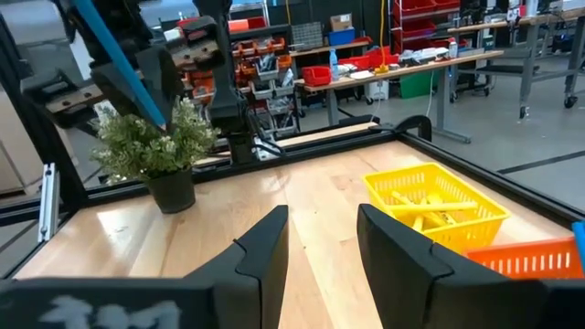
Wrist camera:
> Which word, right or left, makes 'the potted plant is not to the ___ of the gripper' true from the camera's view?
right
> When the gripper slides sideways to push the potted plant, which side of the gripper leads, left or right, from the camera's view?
left
